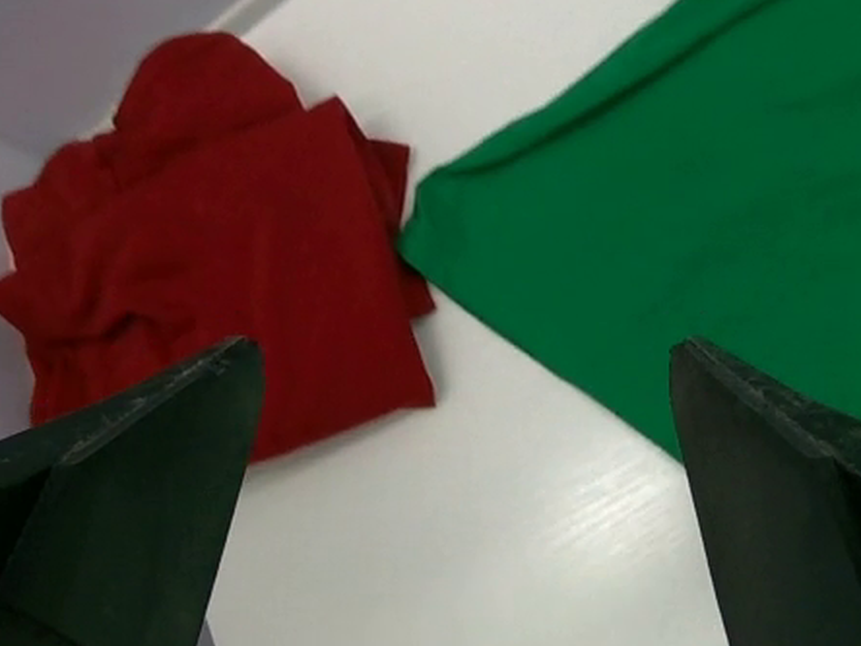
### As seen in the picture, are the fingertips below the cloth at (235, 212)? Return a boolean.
True.

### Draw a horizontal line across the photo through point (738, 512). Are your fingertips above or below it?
Above.

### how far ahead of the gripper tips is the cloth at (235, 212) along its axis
8 in.

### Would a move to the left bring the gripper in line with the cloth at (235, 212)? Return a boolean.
True

